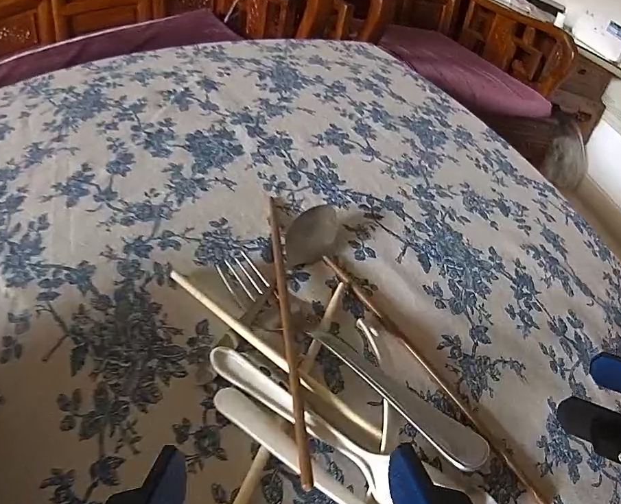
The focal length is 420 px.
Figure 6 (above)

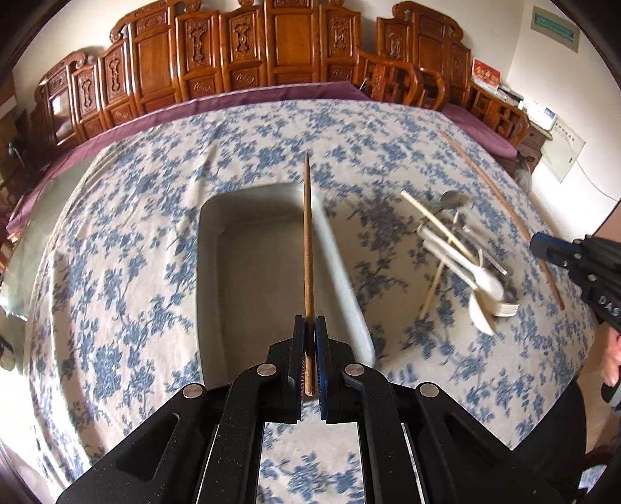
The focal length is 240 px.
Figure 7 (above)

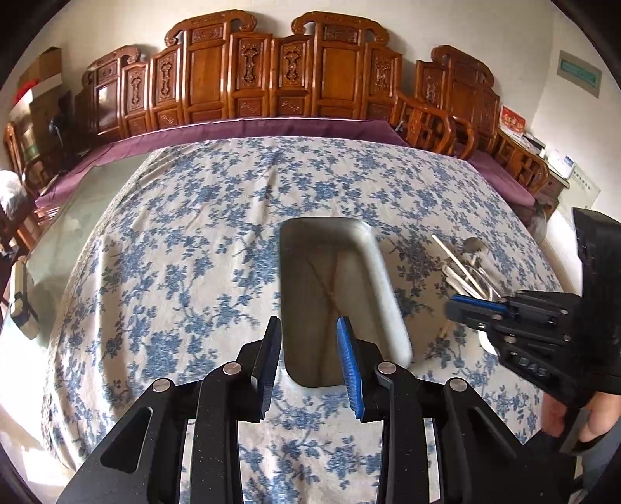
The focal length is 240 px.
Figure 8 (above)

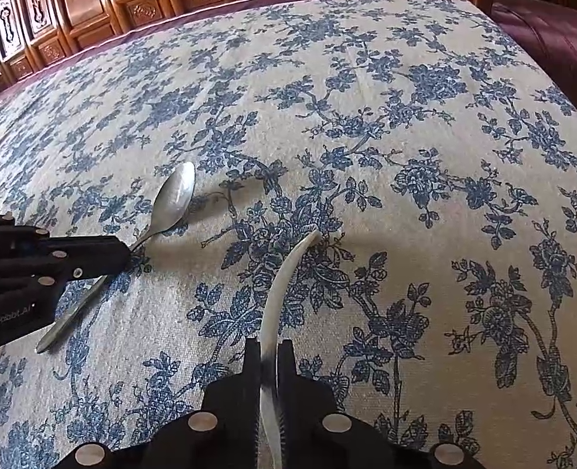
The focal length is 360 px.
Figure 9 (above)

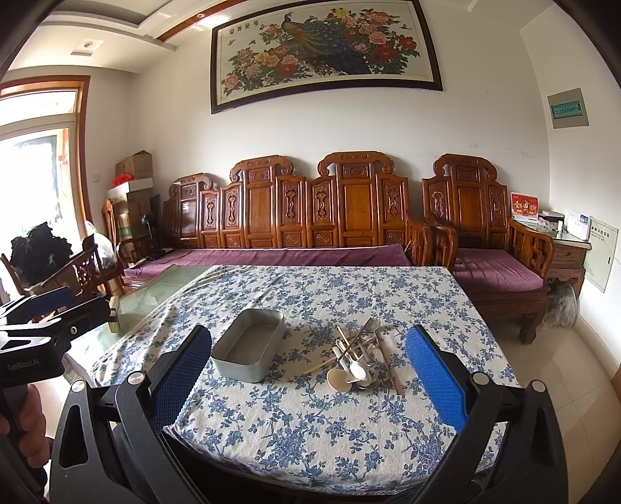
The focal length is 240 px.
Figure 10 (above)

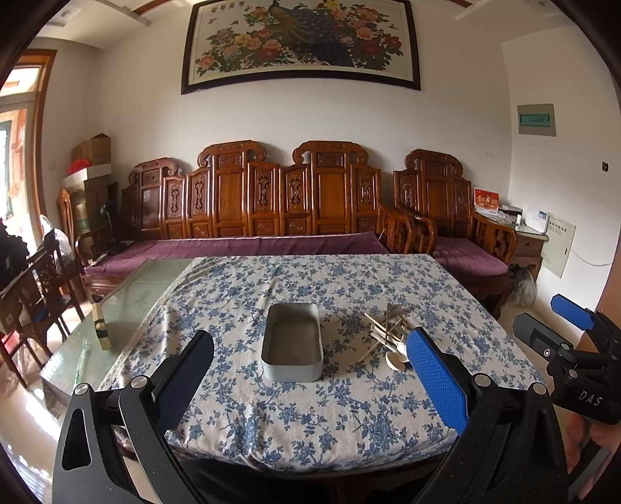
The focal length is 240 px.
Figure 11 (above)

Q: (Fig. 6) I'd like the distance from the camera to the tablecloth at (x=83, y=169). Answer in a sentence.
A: It's about 30.8 cm away.
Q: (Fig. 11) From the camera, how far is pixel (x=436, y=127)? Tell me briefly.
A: About 143.5 cm.
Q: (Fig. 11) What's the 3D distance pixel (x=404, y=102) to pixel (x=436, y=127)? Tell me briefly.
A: 32.7 cm or so.
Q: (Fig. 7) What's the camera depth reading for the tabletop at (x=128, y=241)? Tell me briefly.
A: 26.3 cm.
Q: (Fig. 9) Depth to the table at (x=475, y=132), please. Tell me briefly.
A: Roughly 21.1 cm from the viewpoint.
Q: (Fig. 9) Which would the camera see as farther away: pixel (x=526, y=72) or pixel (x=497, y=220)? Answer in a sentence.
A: It would be pixel (x=526, y=72).
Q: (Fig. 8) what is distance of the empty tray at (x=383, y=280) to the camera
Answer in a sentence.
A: The depth is 27.0 cm.
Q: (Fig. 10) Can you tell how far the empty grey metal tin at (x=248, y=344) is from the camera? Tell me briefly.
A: Roughly 56.4 cm.
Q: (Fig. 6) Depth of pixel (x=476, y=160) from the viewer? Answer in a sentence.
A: The depth is 42.3 cm.
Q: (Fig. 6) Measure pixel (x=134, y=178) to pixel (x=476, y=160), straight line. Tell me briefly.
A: About 33.3 cm apart.
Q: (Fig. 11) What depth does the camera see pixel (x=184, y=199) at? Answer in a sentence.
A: It's roughly 156.4 cm from the lens.
